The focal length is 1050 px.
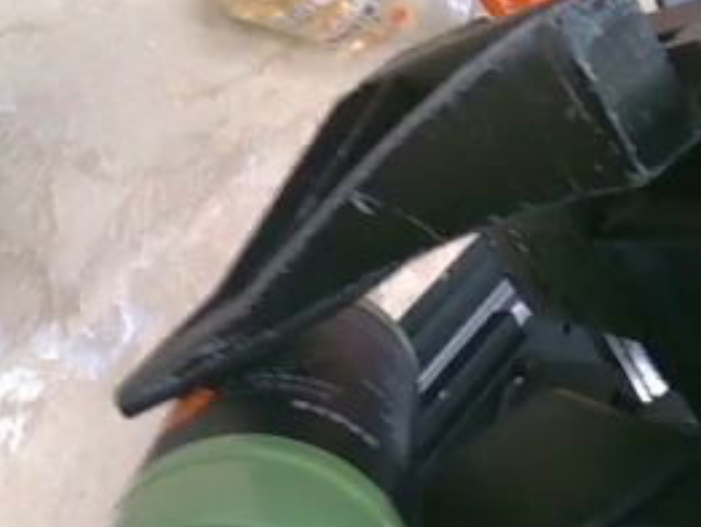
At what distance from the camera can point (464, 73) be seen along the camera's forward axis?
135mm

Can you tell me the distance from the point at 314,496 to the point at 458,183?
0.047m

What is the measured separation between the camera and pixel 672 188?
15.9 cm

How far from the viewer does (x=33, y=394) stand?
32.5 centimetres

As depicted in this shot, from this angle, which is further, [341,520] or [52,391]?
[52,391]

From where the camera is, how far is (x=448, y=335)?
0.470m

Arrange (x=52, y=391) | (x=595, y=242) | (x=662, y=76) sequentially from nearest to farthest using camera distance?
(x=662, y=76), (x=595, y=242), (x=52, y=391)

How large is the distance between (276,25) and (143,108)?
5.4 centimetres

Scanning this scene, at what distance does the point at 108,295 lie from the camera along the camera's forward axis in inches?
13.65

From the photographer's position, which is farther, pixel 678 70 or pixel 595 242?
pixel 595 242

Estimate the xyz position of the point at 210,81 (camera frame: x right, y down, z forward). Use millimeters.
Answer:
(-50, -63, 380)

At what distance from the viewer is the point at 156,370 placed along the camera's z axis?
18.8 centimetres

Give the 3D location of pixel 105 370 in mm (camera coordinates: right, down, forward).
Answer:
(-82, 36, 344)

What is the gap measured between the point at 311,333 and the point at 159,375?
0.030m

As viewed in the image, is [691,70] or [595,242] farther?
[595,242]

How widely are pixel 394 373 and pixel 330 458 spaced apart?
51mm

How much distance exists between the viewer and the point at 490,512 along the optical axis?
19.0cm

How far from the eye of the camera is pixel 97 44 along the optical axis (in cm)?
34.8

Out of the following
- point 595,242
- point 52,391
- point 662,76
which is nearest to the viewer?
point 662,76

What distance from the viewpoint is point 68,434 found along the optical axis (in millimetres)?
333

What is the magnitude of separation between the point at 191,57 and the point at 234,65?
0.062 ft

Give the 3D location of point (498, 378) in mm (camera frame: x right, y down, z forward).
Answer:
(68, 54, 483)

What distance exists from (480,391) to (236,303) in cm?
31.3
